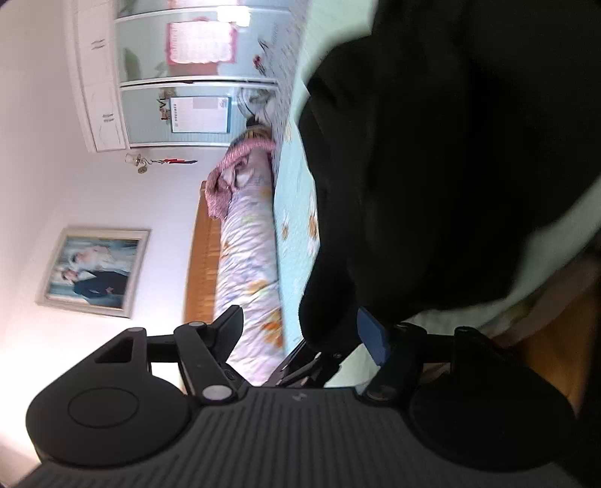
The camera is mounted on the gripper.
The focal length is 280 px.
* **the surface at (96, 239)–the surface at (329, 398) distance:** 236 cm
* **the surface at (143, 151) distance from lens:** 243 cm
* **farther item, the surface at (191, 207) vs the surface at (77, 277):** the surface at (191, 207)
